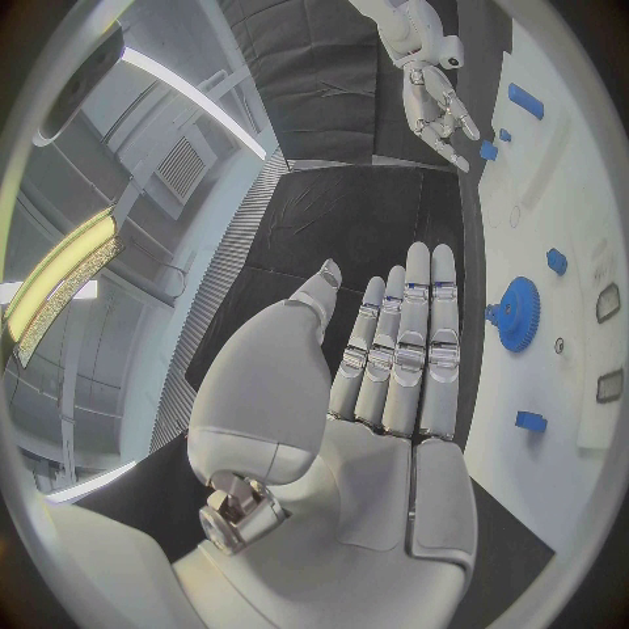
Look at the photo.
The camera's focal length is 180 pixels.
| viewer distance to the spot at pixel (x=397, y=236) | 74cm |
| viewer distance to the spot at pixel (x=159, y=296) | 159cm |
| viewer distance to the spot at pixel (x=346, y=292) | 78cm |
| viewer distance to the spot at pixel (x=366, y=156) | 97cm |
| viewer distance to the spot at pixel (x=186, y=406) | 106cm |
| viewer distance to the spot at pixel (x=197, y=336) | 121cm |
